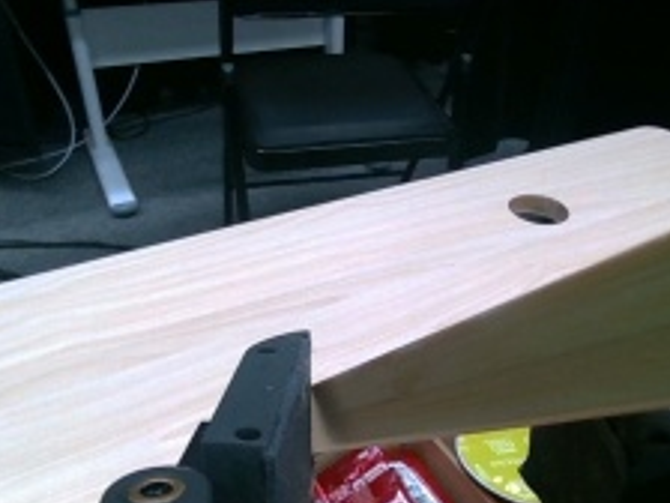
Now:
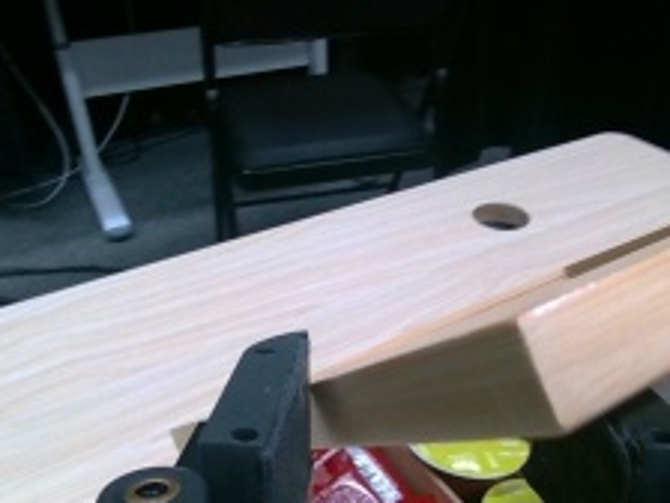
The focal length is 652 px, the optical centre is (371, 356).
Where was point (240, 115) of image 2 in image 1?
[255, 93]
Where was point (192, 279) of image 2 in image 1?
[209, 262]
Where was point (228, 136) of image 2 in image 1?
[242, 113]
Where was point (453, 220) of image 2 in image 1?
[486, 211]
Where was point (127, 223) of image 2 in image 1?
[132, 199]
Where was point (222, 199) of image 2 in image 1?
[233, 178]
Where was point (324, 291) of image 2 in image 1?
[350, 281]
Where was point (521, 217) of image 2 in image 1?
[561, 211]
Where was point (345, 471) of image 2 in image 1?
[393, 494]
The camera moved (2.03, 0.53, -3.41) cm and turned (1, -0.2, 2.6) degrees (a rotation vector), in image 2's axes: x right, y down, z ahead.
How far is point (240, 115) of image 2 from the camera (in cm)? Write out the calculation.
Same point in image 1: (255, 93)
Lens distortion: small
With the camera's turn undone = (255, 93) rotated by (-1, 0.2, -2.6) degrees = (247, 112)
Shift in x = 247 - 240 = 7 px, too small to triangulate
Estimated depth: about 129.7 cm
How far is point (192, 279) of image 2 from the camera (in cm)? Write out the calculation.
Same point in image 1: (209, 262)
Lens distortion: small
With the camera's turn undone = (209, 262) rotated by (-1, 0.2, -2.6) degrees = (208, 281)
Shift in x = 208 - 192 = 16 px
Pixels from centre = 208 - 371 = -163 px
Depth = (focal length * move right - pixels from centre * move ahead) / shift = (652 * 2.03 - (-163) * (-3.41)) / 16 = (1323.56 - 555.83) / 16 = 767.73 / 16 = 48.0 cm
